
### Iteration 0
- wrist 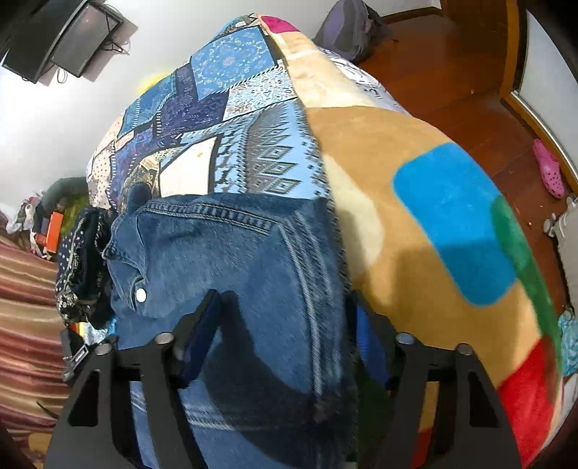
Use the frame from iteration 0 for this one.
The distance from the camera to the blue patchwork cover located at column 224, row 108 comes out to 34.2 cm.

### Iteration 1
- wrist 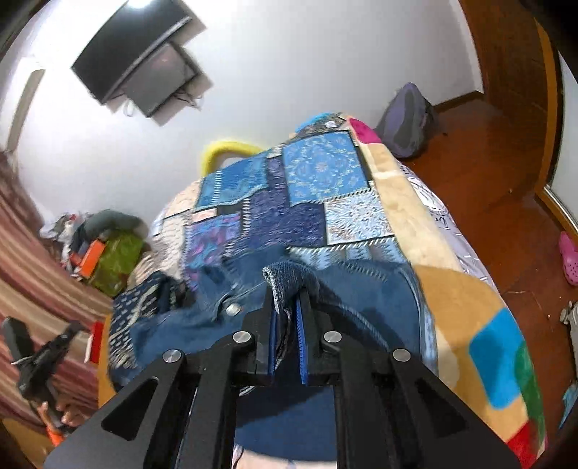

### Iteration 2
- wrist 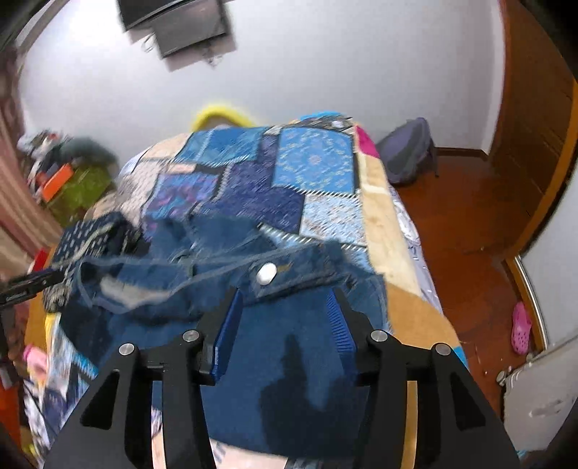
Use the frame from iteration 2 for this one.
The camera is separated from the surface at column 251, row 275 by 23.7 cm.
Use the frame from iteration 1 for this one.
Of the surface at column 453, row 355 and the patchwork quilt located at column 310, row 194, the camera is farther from the patchwork quilt located at column 310, row 194.
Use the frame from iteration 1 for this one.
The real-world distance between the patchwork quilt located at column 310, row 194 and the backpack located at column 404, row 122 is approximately 91.1 cm.
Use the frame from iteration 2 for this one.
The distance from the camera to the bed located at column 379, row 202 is 48.1 cm.
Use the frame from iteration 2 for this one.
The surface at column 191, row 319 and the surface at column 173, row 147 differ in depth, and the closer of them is the surface at column 191, row 319.
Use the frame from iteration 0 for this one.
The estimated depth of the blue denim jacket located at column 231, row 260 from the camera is 14.4 cm.
